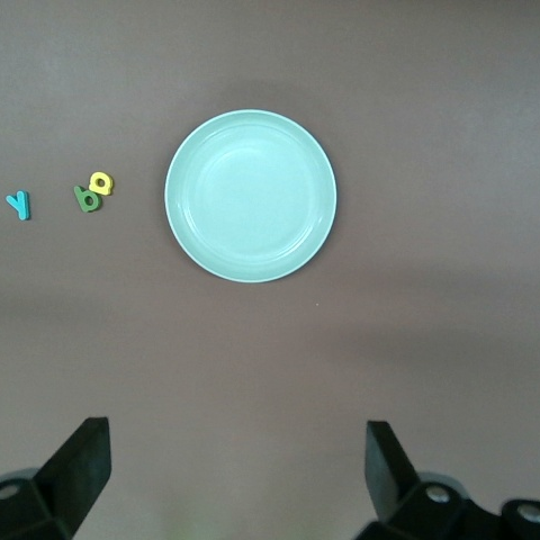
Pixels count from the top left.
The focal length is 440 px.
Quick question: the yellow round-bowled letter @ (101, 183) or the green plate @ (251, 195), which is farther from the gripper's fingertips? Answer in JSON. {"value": "yellow round-bowled letter"}
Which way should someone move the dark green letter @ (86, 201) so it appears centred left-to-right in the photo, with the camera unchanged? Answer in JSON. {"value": "right"}
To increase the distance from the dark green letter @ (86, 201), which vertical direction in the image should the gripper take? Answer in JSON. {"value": "down"}
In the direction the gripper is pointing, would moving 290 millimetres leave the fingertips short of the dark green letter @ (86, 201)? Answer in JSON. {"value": true}
